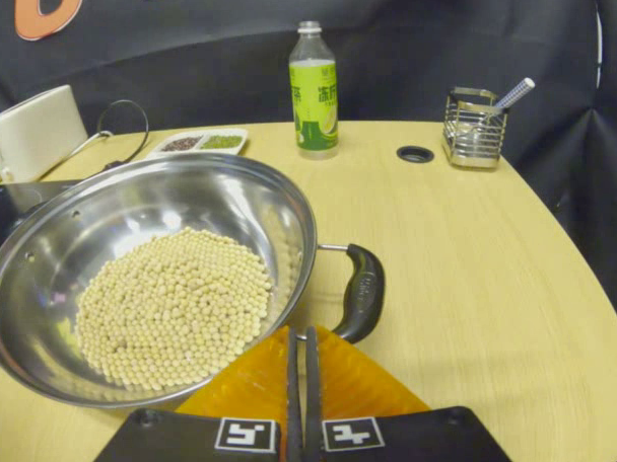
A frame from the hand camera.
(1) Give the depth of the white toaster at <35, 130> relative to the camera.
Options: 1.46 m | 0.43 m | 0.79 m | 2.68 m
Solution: 0.43 m
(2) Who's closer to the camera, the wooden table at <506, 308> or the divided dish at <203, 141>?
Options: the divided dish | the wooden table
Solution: the wooden table
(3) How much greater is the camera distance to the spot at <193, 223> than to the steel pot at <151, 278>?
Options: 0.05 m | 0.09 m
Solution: 0.05 m
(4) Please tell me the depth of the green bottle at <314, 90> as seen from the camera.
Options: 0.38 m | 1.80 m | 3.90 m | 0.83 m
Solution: 0.38 m
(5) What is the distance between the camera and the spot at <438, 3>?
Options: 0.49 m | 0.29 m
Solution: 0.49 m
